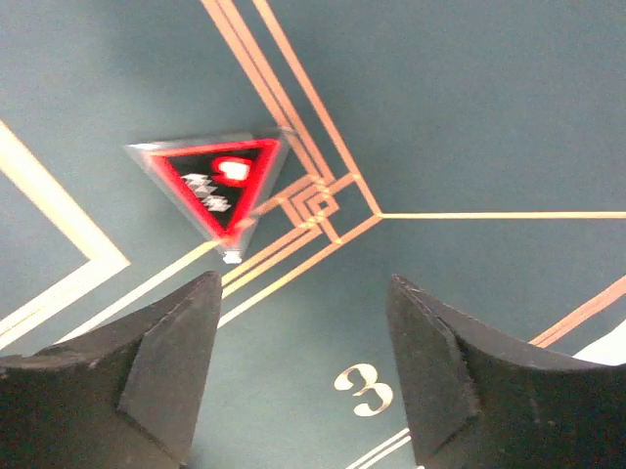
[request] is there a red triangular marker here
Answer yes or no.
[reply] yes
